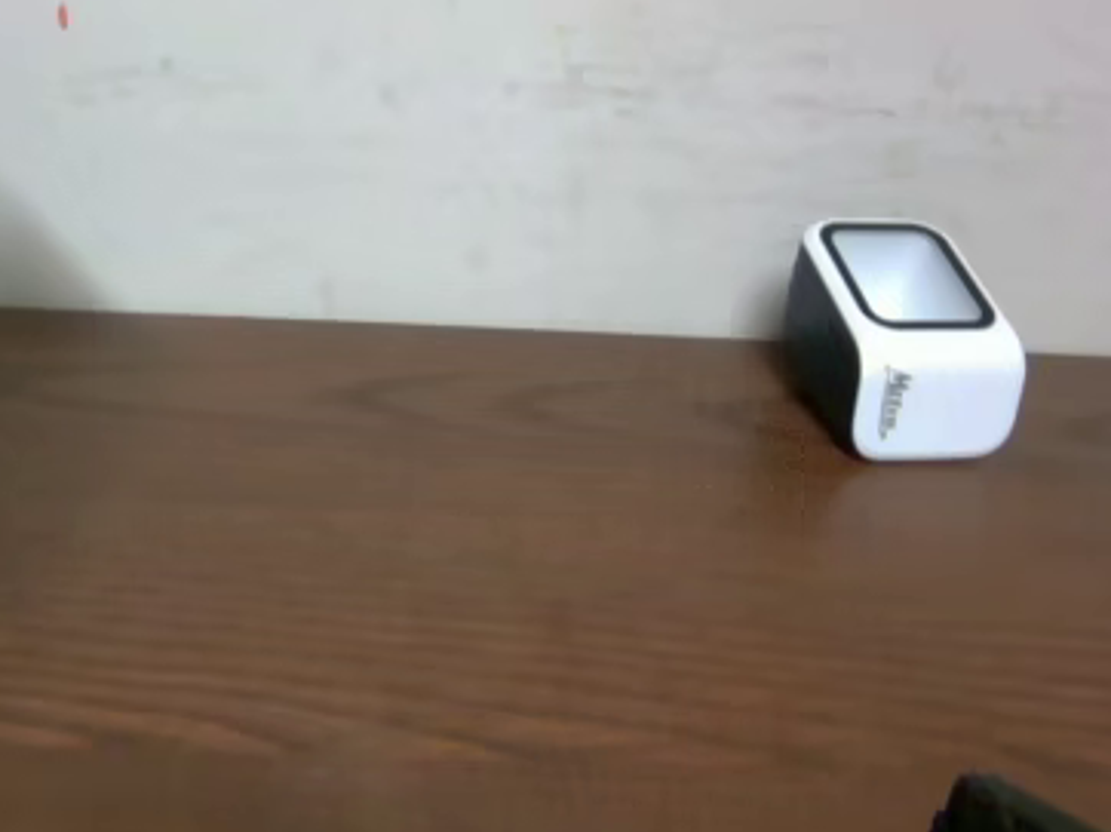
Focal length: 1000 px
How wide is the white barcode scanner where the fingers would close on it? ~11.5 cm
